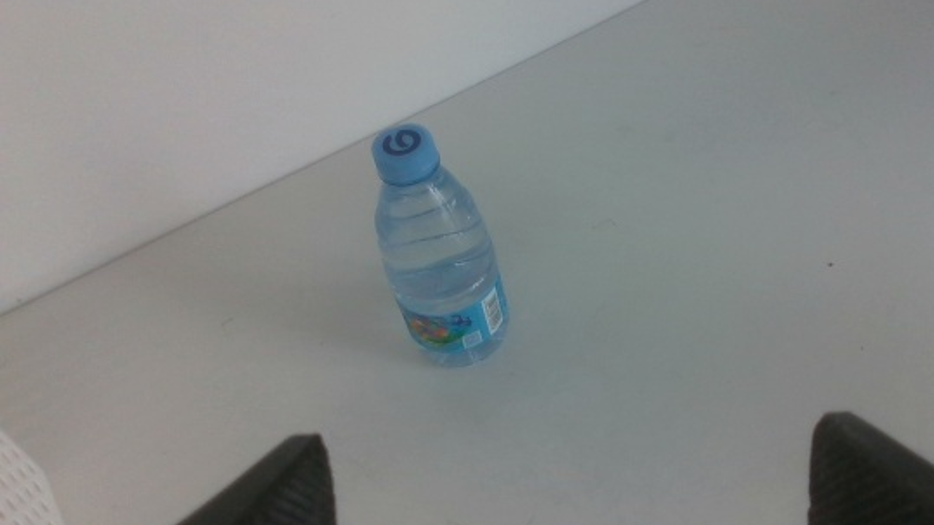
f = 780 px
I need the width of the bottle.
The real-world width of the bottle is close to 5.8 cm.
